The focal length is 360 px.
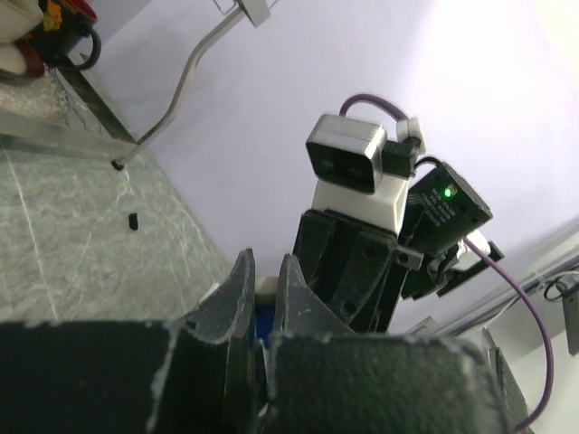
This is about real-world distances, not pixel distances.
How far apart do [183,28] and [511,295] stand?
0.965 meters

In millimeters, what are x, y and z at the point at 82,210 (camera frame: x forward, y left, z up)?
(481, 281, 12)

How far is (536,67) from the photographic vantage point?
2.503 feet

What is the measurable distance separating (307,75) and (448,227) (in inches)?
25.09

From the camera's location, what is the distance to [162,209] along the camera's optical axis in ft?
2.250

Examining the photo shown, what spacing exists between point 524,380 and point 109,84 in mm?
1244

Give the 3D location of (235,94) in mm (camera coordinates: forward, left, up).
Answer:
(815, 121, 288)

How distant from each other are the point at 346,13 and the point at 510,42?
0.361 m

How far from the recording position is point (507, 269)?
2.704 feet

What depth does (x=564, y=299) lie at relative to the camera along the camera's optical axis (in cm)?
66.1

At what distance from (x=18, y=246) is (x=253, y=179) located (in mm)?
526

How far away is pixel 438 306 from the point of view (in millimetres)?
852

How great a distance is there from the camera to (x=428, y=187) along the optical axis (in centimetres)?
26.3

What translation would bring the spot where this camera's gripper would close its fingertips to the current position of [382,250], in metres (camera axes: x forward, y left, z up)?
(0.044, -0.057, 0.001)

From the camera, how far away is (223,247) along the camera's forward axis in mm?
859

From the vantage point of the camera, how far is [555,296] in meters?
0.701

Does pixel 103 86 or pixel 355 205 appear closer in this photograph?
pixel 355 205

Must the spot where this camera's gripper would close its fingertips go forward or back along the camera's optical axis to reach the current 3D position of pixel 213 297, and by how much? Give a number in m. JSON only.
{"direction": "back", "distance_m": 0.054}

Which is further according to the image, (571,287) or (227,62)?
(227,62)

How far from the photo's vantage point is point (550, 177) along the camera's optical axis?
0.787 m

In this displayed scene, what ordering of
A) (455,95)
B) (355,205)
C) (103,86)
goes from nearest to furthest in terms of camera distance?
(355,205) < (455,95) < (103,86)

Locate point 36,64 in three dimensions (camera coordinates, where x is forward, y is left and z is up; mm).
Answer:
(483, 347, 213)

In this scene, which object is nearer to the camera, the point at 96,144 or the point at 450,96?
the point at 96,144

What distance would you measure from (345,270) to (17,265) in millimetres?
336

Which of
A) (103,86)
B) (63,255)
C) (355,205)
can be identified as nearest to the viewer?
(355,205)

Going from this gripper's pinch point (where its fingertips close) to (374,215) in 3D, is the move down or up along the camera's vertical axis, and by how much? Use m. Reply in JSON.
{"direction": "up", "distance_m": 0.020}

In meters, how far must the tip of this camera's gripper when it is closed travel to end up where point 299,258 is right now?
0.063
